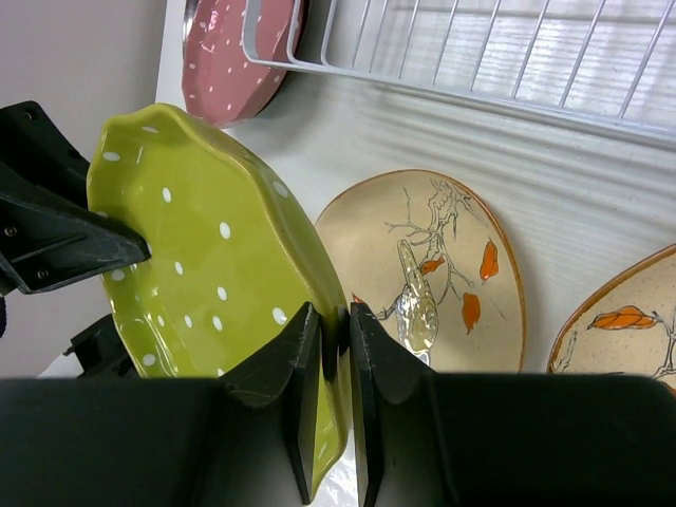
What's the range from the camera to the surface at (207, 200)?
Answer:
183 mm
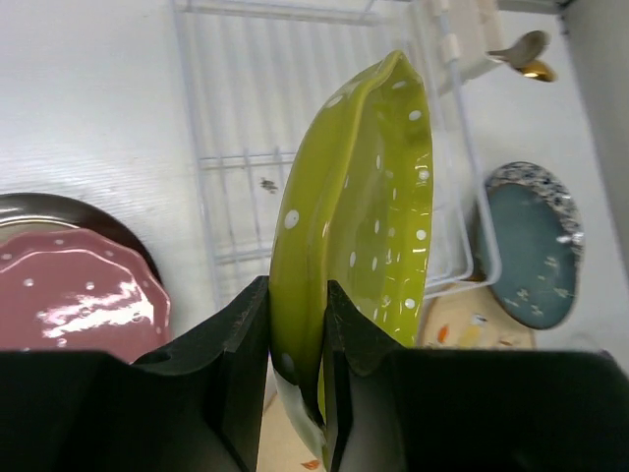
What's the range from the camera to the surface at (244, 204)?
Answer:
446 mm
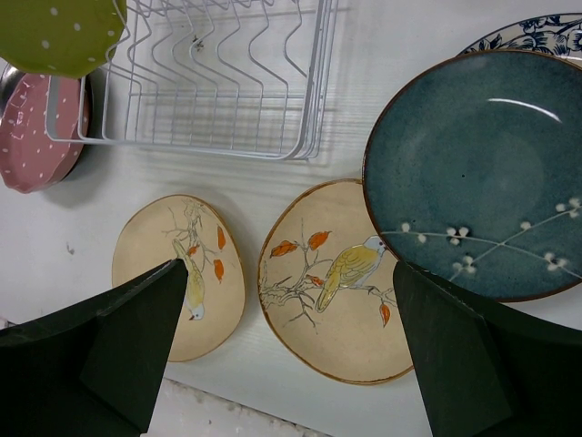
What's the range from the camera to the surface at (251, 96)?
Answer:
425 mm
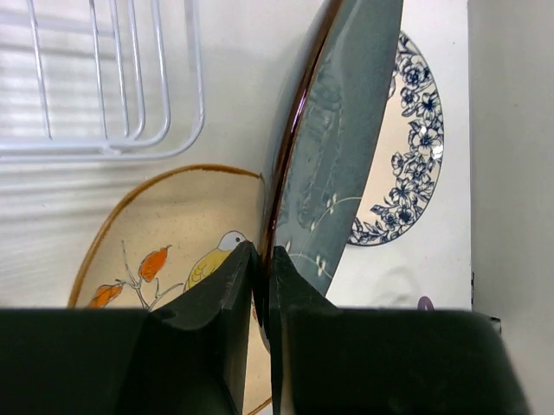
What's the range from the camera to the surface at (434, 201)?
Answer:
415 mm
